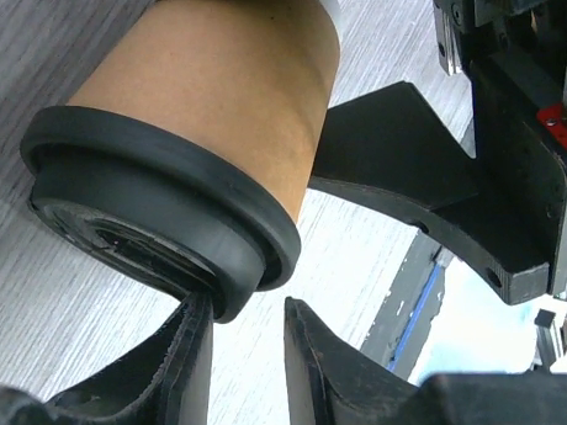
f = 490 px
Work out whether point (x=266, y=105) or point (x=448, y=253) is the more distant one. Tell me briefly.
Point (x=448, y=253), I'd say.

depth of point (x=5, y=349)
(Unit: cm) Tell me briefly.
I'd estimate 16.4 centimetres.

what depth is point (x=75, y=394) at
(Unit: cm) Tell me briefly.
Maybe 7.1 centimetres.

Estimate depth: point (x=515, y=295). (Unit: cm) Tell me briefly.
About 15.1 centimetres from the camera.

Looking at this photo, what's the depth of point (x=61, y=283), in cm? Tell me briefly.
Close to 17.5 centimetres.

